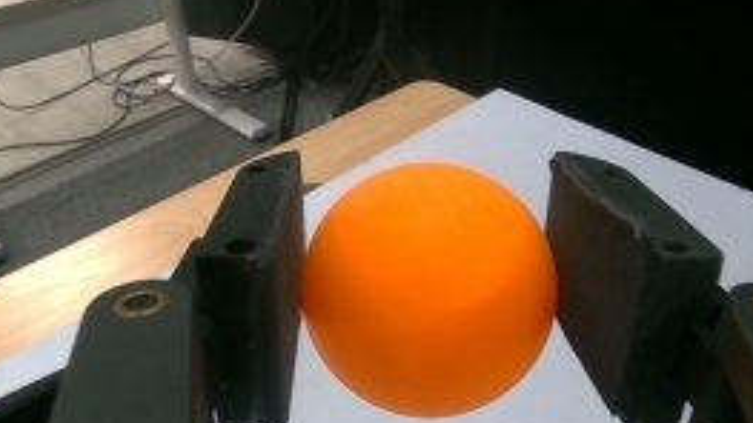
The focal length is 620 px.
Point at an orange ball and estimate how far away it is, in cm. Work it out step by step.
Location: (430, 284)
Opposite edges: (429, 164), (429, 415)
Apparent span = 415 − 164 = 251 px
Actual span ≈ 4.4 cm
Depth = focal length × actual span ÷ apparent span = 620 × 4.4 ÷ 251 = 10.9 cm
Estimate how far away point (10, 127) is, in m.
1.900
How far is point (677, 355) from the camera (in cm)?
8.6
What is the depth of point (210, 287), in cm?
8.2
